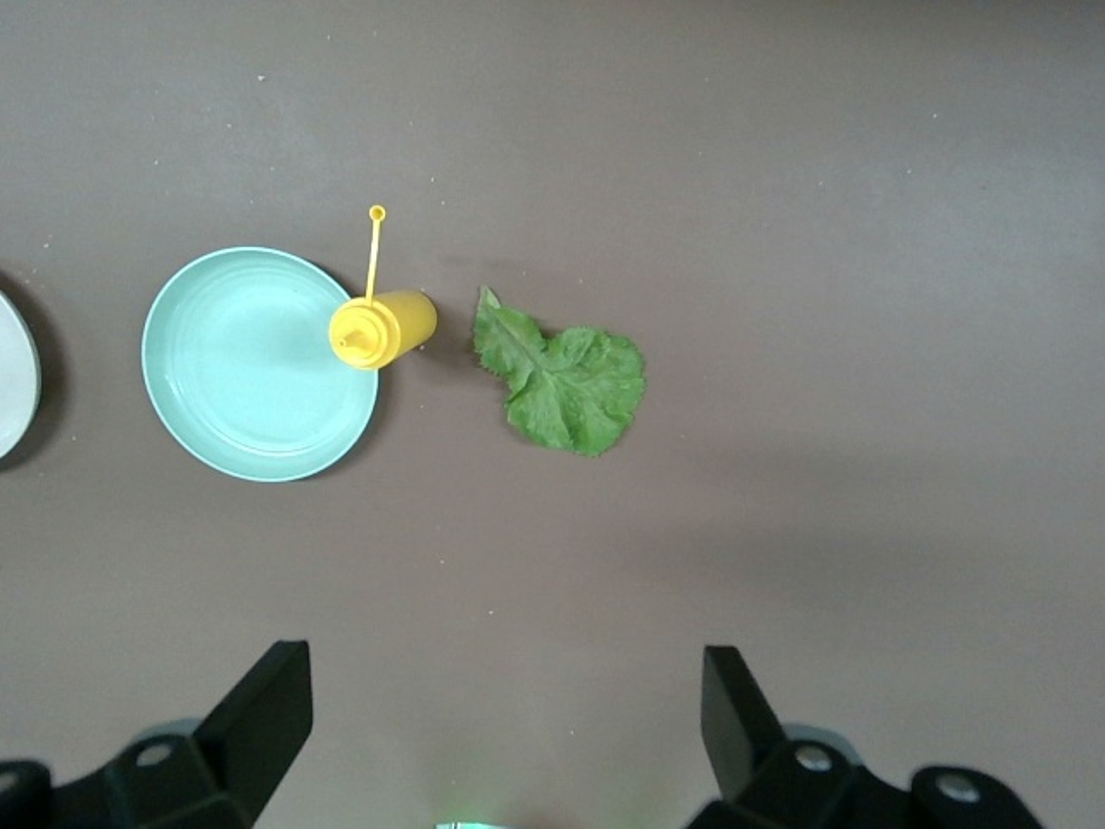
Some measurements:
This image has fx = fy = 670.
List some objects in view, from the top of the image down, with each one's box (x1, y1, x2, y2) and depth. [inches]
- turquoise plate: [142, 247, 378, 482]; 22.7 in
- green lettuce leaf: [473, 287, 646, 456]; 22.7 in
- white plate: [0, 294, 41, 458]; 22.4 in

